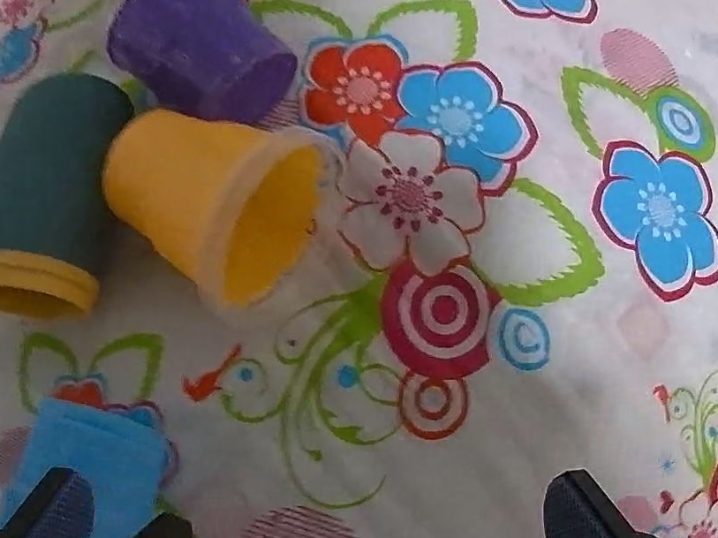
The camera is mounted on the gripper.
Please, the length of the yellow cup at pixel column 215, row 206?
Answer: around 92 mm
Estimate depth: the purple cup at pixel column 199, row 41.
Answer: around 208 mm
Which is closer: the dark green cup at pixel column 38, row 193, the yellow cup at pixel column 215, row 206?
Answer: the yellow cup
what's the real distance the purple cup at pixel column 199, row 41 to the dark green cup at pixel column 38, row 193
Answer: around 93 mm
